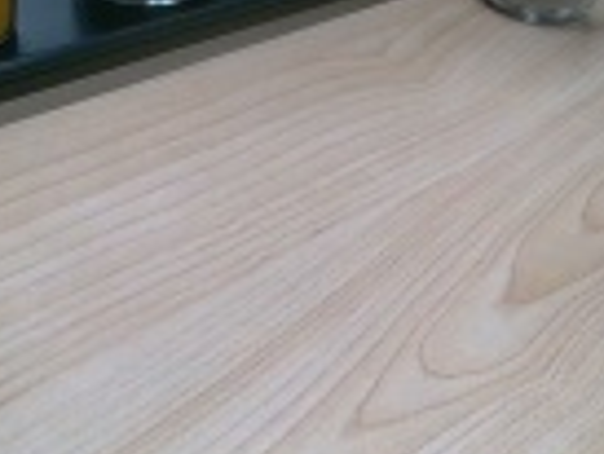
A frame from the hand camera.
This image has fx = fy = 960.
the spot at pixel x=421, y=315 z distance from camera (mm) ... 255
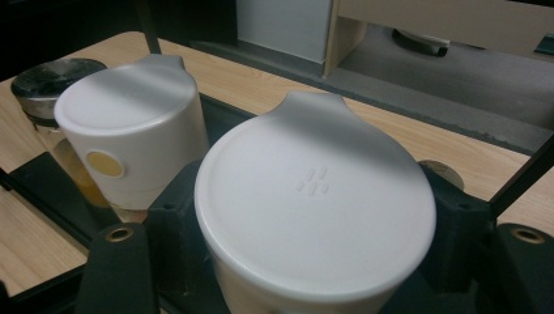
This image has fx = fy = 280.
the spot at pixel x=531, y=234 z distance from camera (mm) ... 62
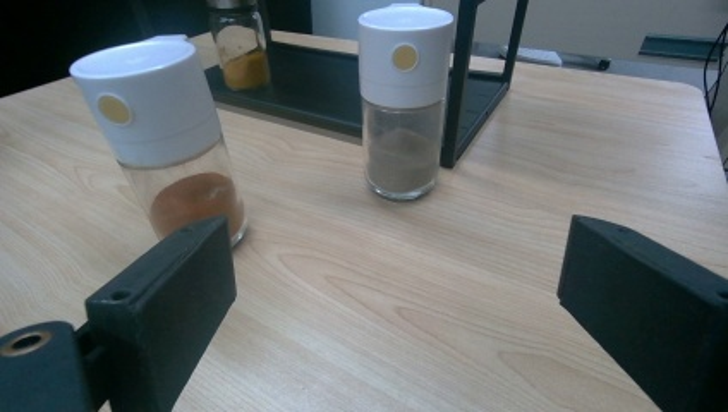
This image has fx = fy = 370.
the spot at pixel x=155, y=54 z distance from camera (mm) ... 187
